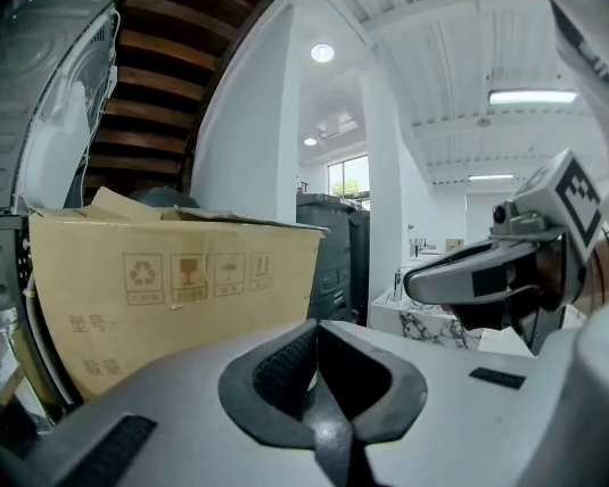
Which one is deeper in the image, pixel [397, 224] or pixel [175, 149]?
pixel [175, 149]
How far from the camera would you say pixel [344, 314] is? I need it in meters. Roughly is fine. Digits only.
1.1
Given pixel [205, 192] and pixel [455, 182], return the one farther from the camera.
pixel [455, 182]
distance from pixel [461, 168] to pixel [455, 182]? I need it in meters. Roughly is fine. Digits only.
2.0
how far away is pixel [461, 168] from the camera in this shot
I need it in meters. Roughly is fine. Digits only.
3.1
